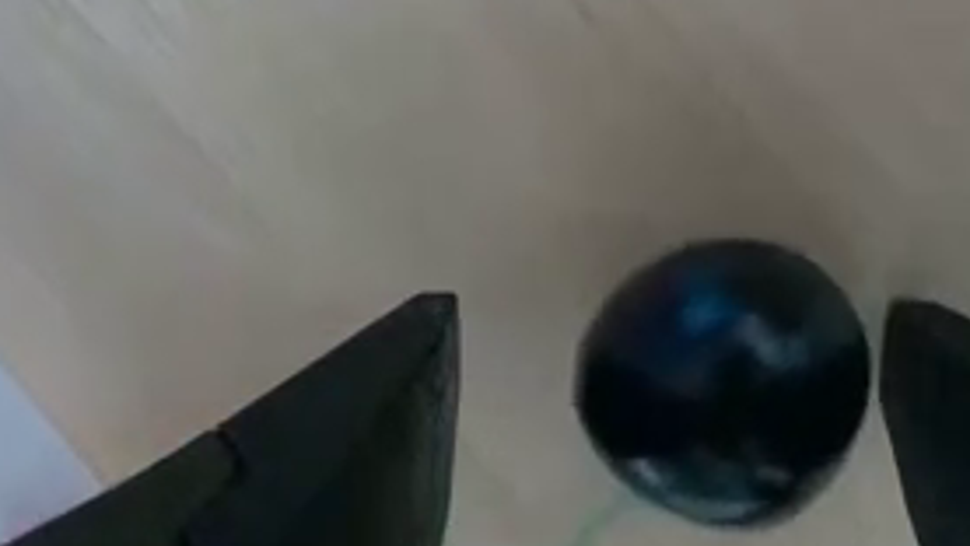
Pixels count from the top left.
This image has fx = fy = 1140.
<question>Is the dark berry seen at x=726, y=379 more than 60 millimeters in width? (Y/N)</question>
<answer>N.</answer>
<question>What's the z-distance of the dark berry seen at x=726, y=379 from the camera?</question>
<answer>89 millimeters.</answer>
